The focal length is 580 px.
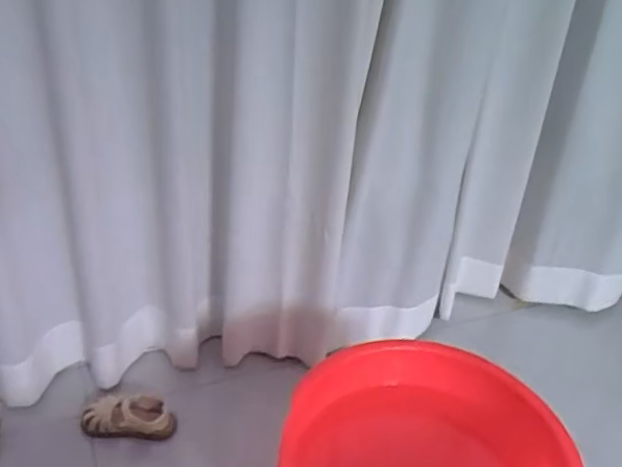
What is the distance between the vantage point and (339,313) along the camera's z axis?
1.137 meters

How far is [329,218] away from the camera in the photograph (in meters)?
1.025

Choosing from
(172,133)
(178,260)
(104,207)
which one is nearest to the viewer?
(172,133)

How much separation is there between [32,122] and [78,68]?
136 millimetres

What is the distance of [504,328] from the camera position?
1.344 m

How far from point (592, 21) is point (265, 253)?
82.1cm

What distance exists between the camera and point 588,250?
54.82 inches

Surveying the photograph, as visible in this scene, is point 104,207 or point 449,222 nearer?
point 104,207

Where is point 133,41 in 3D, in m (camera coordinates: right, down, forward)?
(-0.210, -0.227, 0.686)

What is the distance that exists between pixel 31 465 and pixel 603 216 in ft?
4.216

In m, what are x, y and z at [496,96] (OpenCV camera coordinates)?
(0.366, -0.271, 1.151)

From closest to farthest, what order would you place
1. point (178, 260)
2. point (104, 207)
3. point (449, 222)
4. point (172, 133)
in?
point (172, 133)
point (104, 207)
point (178, 260)
point (449, 222)

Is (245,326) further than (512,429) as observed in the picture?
Yes

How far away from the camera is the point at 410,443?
832 millimetres

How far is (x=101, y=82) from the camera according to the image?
30.63 inches

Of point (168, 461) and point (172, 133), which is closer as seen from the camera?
point (172, 133)

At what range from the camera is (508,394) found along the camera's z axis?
764 millimetres

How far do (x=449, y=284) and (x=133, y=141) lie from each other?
743mm

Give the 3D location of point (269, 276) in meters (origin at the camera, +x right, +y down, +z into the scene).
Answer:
(-0.079, 0.083, 1.121)

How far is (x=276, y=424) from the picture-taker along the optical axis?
102.0 cm

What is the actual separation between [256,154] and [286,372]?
474 millimetres

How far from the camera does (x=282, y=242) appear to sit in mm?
1060

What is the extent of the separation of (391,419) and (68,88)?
648mm
